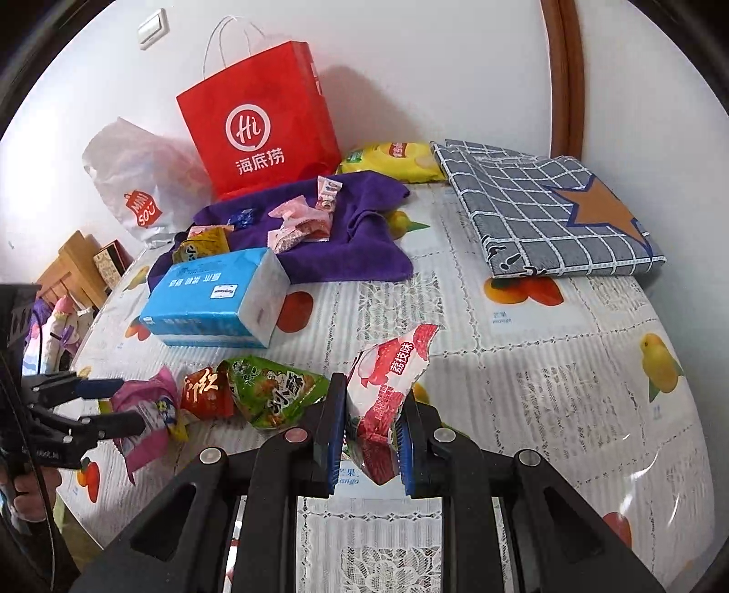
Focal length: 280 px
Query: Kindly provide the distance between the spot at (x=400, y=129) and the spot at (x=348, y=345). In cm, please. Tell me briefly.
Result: That's roughly 44.3 centimeters.
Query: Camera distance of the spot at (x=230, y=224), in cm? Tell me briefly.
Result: 40.3 centimeters.
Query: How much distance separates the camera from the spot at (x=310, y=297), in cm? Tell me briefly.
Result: Its depth is about 28.1 centimeters.
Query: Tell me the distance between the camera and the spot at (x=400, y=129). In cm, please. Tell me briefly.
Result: Approximately 45.7 centimeters.
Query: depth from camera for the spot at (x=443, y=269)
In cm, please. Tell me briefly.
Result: 27.2 centimeters, roughly.
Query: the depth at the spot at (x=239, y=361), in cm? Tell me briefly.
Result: Around 16.5 centimeters.
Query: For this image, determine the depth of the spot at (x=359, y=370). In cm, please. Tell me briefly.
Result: Somewhere near 10.8 centimeters.
